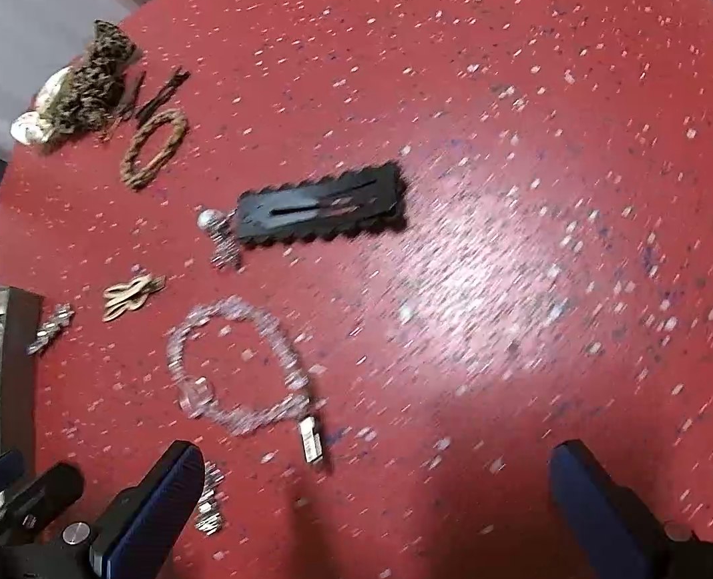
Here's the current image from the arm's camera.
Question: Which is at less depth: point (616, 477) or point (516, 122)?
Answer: point (616, 477)

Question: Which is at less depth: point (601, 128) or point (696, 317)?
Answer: point (696, 317)

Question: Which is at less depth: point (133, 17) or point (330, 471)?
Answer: point (330, 471)

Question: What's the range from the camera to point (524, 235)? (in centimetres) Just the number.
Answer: 14.7

